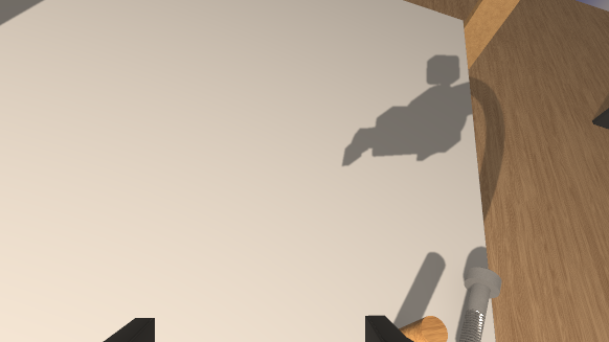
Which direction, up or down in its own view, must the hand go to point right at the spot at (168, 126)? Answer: It's up.
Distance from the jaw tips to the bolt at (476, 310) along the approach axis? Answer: Approx. 22.8 centimeters.
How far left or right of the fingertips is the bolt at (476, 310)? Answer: Close to 22.7 centimeters right.
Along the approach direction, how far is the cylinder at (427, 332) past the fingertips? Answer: Roughly 15.5 centimeters.
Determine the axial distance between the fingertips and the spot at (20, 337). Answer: About 16.8 centimeters.
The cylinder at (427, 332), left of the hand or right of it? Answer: Right, that's it.
